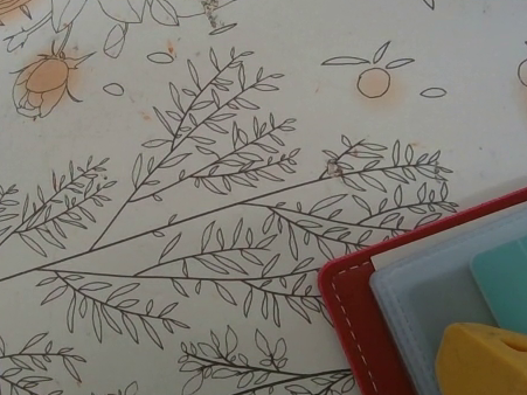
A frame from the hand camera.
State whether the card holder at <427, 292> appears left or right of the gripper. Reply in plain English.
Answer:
Right, that's it.
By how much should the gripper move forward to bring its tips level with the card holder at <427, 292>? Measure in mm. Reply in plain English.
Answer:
I'd say 11 millimetres.
